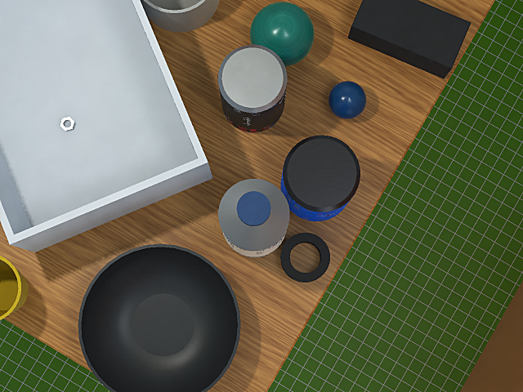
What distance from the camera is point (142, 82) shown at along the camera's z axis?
1.191m

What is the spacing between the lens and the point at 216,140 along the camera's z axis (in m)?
1.187

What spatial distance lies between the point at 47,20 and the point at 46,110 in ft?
0.320

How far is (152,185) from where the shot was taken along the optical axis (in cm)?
106.4

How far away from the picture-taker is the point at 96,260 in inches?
46.18

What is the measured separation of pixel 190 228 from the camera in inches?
46.34

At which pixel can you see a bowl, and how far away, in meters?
(159, 322), 1.162 meters

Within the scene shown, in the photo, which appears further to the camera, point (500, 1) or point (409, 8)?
point (500, 1)

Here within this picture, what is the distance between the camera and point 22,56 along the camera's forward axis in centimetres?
119.3

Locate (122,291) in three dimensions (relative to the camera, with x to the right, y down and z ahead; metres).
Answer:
(-0.143, 0.097, 1.159)

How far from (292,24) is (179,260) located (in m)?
0.264

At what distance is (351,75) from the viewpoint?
3.921 feet

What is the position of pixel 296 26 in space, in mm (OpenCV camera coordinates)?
(35, -170, 1136)

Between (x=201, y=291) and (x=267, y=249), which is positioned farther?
(x=201, y=291)

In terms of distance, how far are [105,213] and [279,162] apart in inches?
7.63

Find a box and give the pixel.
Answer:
[410,33]

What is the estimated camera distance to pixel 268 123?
3.784 ft

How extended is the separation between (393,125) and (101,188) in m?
0.312

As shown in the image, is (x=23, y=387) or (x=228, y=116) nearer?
(x=228, y=116)
